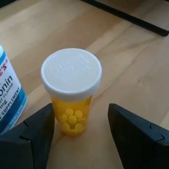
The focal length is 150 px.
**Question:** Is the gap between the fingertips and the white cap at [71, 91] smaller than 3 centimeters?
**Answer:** no

